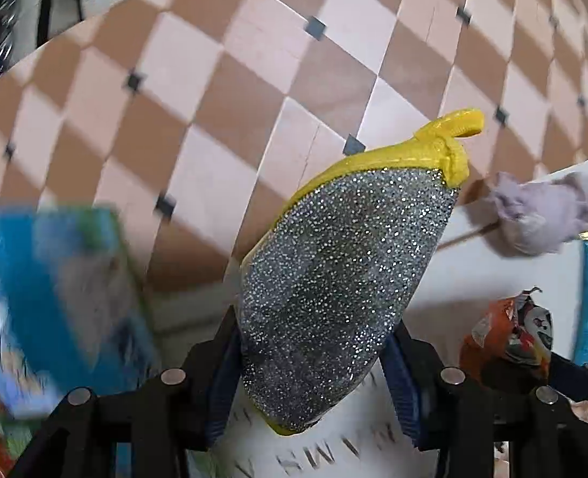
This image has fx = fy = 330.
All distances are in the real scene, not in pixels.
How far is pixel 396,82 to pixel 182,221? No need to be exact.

Approximately 16 cm.

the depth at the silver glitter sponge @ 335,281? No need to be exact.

Approximately 9 cm.

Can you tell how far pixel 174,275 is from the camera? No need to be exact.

Approximately 19 cm.

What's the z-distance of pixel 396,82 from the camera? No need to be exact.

Approximately 18 cm.

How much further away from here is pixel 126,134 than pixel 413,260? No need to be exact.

Approximately 9 cm.

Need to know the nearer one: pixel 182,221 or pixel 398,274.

Pixel 398,274.

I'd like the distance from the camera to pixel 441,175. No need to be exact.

Approximately 9 cm.

